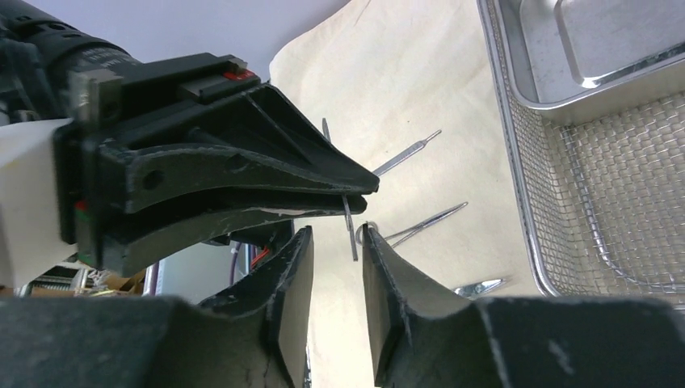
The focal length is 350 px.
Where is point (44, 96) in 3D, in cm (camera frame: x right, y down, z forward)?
(-11.5, -3.8, 13.4)

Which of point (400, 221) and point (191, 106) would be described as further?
point (400, 221)

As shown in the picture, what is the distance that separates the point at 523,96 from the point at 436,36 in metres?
0.175

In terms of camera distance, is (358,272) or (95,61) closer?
(95,61)

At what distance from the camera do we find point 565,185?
24.3 cm

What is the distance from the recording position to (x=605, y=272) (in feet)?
0.700

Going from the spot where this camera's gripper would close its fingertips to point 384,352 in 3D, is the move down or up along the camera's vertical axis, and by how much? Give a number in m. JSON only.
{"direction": "down", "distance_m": 0.017}

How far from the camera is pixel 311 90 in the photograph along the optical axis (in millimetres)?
526

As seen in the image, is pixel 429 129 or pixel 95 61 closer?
pixel 95 61

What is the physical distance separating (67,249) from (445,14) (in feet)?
1.273

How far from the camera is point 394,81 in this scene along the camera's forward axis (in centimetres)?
40.2

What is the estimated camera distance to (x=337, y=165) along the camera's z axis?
18.1cm

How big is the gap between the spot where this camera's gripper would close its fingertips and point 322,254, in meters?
0.264

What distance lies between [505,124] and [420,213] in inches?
4.96

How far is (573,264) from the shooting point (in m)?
0.223

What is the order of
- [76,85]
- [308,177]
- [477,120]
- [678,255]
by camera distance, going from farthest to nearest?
[477,120], [678,255], [308,177], [76,85]

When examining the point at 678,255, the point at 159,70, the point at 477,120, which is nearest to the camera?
the point at 159,70

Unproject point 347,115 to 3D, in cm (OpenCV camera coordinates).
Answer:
(0.9, -10.2, 44.8)

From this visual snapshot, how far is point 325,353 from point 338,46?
40.9 centimetres

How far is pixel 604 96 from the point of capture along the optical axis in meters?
0.209

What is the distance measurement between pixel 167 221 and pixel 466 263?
22.8cm

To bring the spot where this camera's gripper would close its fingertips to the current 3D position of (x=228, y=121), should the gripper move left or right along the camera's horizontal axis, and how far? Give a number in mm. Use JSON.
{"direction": "left", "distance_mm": 48}

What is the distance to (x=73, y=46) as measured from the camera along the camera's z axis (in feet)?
0.463

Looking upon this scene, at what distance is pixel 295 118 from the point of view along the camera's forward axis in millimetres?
184

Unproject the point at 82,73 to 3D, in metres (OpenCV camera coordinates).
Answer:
(-0.076, -0.036, 0.101)

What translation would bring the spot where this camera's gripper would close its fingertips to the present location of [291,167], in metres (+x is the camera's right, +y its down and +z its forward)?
(-0.020, -0.029, 0.005)

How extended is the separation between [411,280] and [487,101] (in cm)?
26.6
